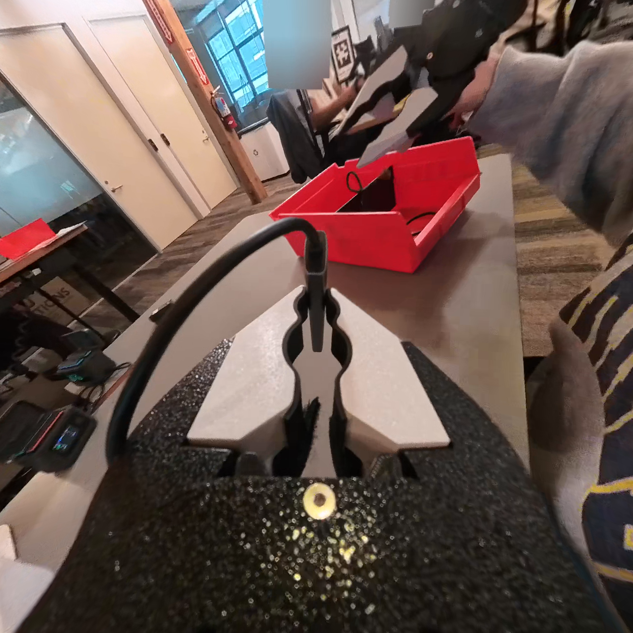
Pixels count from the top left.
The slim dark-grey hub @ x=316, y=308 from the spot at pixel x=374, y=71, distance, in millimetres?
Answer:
~326 mm
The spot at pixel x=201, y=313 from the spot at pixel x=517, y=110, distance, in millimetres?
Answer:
~567 mm
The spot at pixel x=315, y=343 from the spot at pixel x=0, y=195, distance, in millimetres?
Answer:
~4189 mm
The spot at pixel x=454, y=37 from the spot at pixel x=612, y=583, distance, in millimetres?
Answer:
~423 mm
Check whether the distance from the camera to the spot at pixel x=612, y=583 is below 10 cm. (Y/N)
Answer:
N.
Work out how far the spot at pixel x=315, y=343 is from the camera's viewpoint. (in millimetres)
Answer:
Depth: 152 mm.
